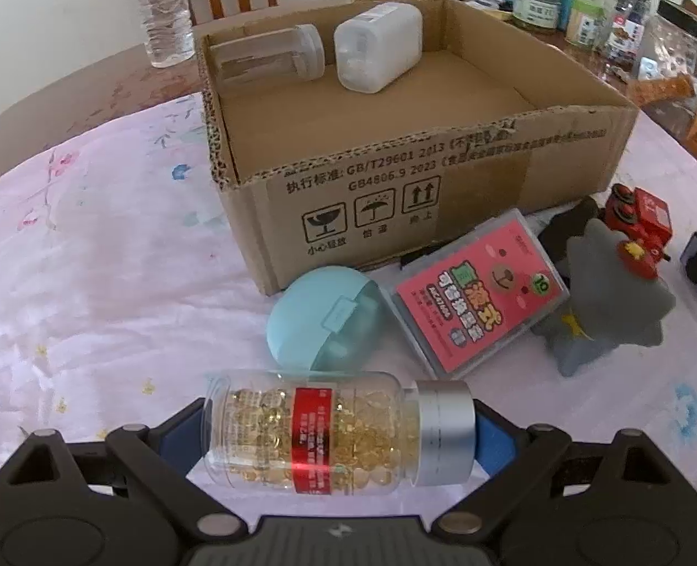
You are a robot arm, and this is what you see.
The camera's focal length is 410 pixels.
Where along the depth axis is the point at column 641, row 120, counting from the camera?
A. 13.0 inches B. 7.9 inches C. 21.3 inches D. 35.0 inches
A
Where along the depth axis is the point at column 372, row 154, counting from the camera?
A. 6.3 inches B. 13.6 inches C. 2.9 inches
A
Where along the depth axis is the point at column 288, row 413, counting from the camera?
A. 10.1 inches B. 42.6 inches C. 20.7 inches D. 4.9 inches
D
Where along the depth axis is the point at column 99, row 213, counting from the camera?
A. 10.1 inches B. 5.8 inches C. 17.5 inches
A
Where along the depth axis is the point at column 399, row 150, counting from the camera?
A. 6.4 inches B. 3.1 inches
A
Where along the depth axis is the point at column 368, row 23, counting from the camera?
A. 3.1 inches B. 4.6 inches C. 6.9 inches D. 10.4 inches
D
